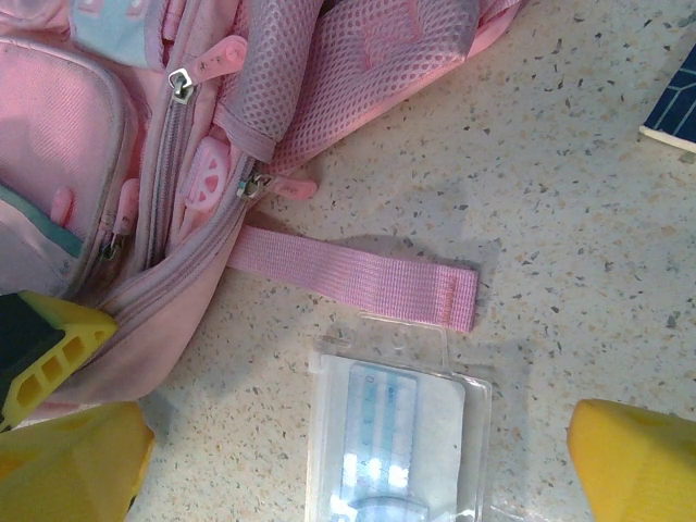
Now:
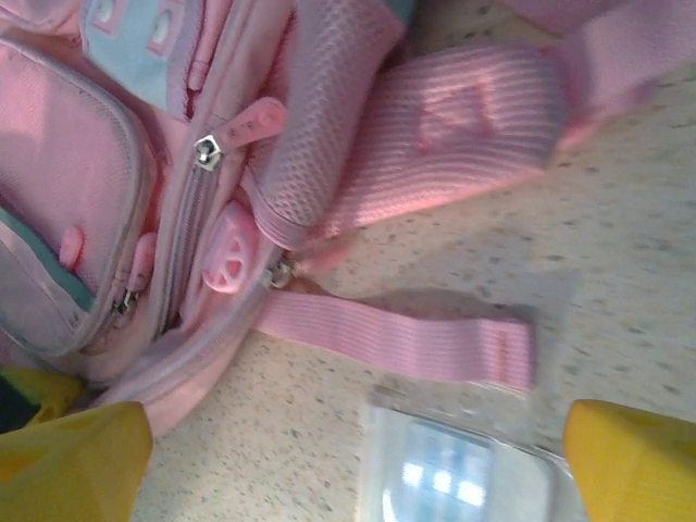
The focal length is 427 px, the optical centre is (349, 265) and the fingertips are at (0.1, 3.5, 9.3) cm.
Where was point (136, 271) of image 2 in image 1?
[121, 214]
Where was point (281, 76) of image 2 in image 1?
[243, 24]
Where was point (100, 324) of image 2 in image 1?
[89, 269]
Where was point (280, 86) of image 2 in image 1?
[243, 32]
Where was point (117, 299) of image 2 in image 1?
[104, 243]
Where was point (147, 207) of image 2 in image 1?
[130, 154]
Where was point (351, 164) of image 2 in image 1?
[307, 92]
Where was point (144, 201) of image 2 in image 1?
[127, 147]
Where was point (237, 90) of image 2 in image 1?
[206, 30]
